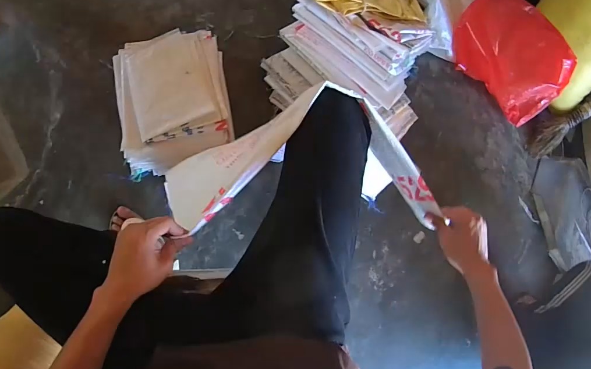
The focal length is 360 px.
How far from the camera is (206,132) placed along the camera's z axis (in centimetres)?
89.1

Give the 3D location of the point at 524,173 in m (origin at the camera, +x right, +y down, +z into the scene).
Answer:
(0.941, -0.054, 1.234)

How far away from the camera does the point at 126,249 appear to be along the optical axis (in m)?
0.424

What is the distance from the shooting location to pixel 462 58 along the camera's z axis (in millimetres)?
1138

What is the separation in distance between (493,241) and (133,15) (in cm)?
142.9

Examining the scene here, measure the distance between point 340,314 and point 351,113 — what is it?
0.293 m

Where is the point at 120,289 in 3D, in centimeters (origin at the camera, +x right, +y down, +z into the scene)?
(-21.6, 13.3, 39.6)

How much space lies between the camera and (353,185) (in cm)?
53.2

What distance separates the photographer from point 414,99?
1110mm

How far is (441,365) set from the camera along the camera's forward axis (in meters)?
1.040

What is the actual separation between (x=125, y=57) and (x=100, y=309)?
2.468ft

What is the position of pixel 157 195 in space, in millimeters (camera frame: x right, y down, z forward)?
(-380, 29, 941)

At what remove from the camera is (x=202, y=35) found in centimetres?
90.0

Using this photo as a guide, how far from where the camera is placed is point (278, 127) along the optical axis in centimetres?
52.1

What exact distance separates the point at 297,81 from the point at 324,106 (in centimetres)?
45.9

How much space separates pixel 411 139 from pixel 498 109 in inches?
18.77

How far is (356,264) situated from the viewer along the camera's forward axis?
3.348 feet

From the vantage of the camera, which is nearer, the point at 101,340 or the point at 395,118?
the point at 101,340

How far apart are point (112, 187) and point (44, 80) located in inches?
17.76
